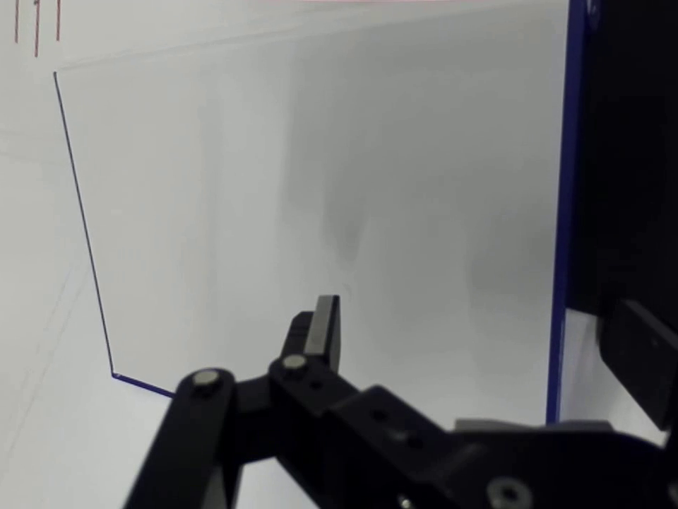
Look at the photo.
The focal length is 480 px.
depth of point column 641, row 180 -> 146 millimetres
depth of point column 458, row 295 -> 165 millimetres
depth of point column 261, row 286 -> 219 millimetres
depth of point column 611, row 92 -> 150 millimetres
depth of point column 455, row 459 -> 77 millimetres
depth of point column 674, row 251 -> 142 millimetres
